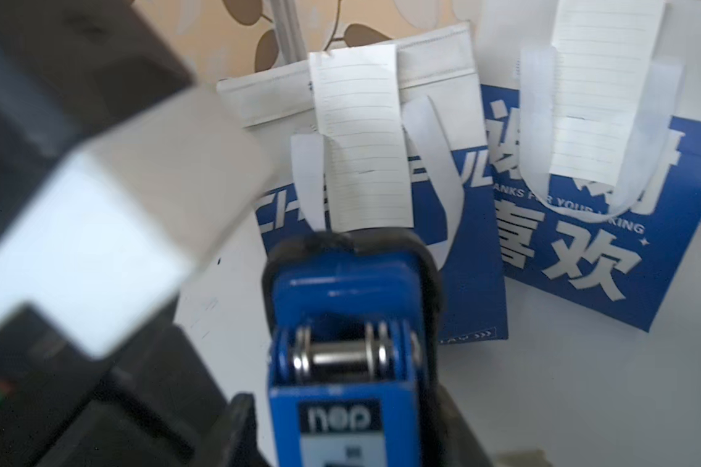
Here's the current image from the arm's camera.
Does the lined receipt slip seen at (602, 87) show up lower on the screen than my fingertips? no
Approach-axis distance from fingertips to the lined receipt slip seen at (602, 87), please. 10.7 inches
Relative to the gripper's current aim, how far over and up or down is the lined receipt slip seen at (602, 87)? 8.6 inches to the right; 0.0 inches up
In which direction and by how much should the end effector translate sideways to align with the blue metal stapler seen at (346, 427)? 0.1 inches to the right
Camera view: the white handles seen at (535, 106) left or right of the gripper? right
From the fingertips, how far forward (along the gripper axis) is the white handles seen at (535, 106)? 11.2 inches
